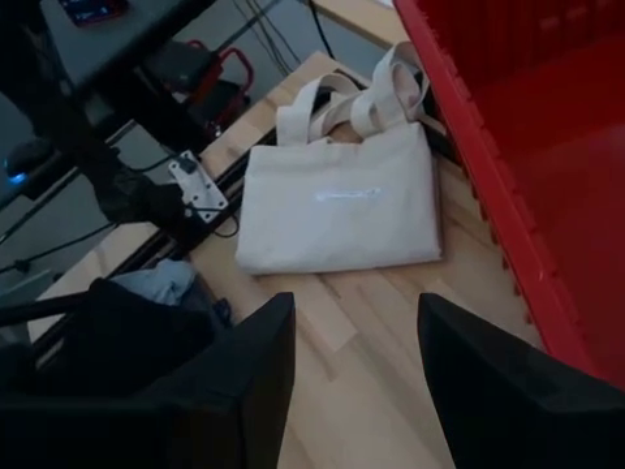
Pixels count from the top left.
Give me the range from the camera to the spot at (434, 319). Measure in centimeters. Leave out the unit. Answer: 9.6
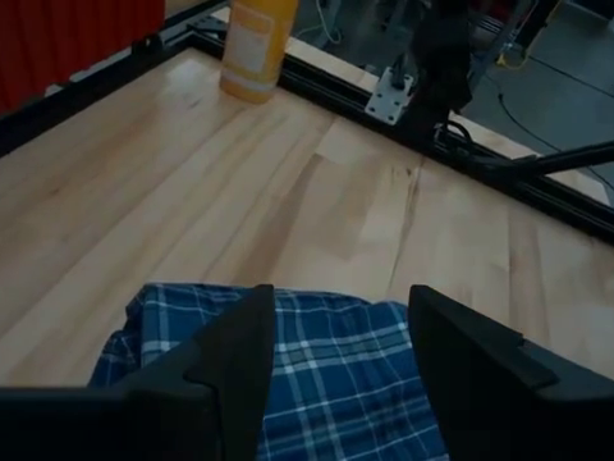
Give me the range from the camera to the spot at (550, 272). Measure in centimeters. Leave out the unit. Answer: 52.1
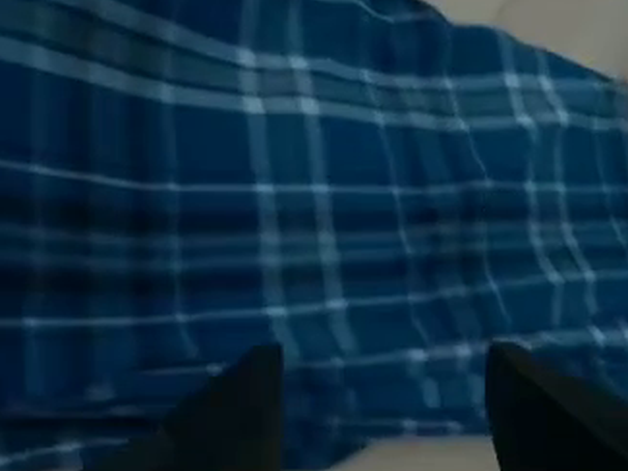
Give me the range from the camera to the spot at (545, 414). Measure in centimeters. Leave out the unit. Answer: 8.1
